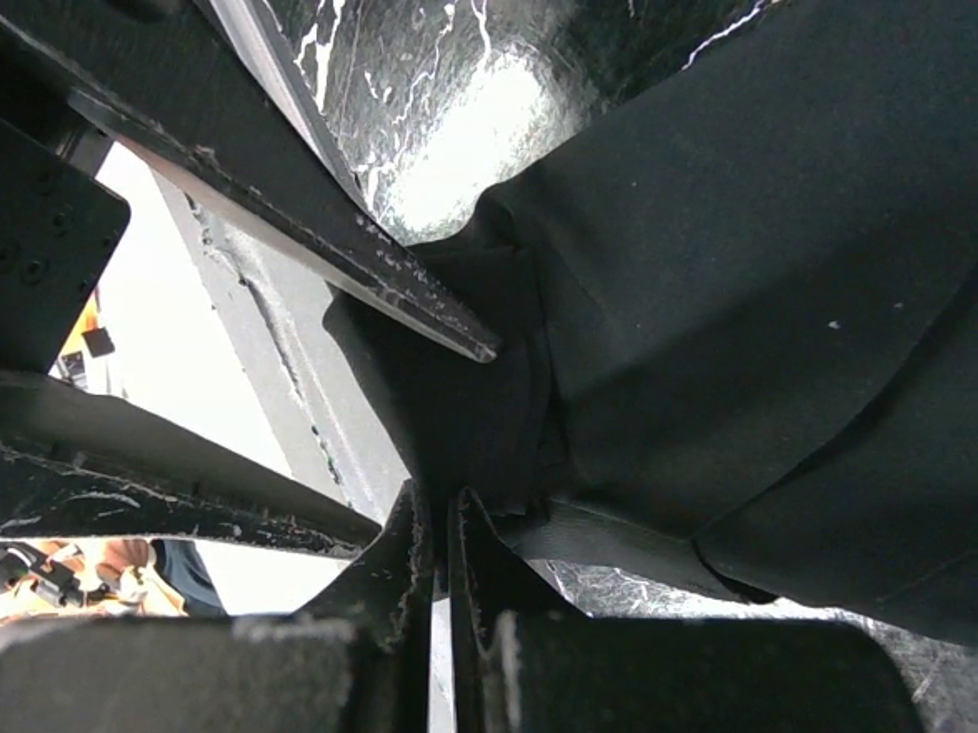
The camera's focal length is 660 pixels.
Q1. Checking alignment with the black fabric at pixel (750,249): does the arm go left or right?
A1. Right, that's it.

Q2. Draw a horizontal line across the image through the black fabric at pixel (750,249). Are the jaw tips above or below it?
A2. In the image, the jaw tips are below the black fabric at pixel (750,249).

